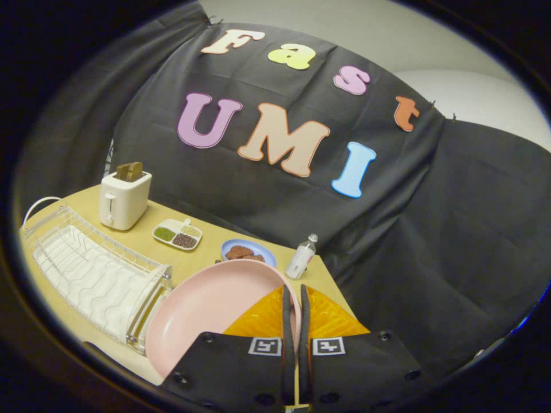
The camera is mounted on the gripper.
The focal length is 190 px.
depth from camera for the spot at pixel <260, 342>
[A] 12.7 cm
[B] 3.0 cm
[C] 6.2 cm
[C]

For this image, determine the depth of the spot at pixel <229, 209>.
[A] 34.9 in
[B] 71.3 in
[A]

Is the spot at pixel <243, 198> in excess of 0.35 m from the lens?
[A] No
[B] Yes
[B]

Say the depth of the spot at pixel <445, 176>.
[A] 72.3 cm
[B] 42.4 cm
[A]

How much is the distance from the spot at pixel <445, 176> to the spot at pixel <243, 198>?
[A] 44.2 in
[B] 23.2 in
[A]

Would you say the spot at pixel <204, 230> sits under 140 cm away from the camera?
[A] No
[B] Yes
[B]

